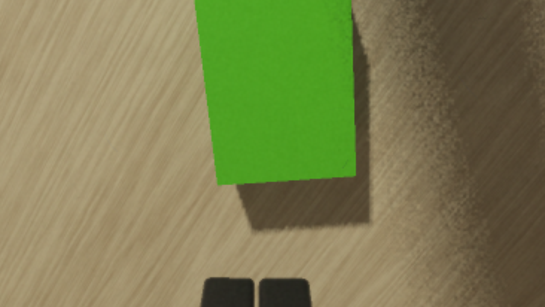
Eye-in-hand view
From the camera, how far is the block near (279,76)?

Around 18.1 cm.

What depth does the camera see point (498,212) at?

Around 23.3 cm.

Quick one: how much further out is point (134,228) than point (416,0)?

Around 3.8 cm.

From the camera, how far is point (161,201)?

Around 23.2 cm.

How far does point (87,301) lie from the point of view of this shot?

Around 25.2 cm.

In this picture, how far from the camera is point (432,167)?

Around 22.5 cm.

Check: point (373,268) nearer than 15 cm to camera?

No.

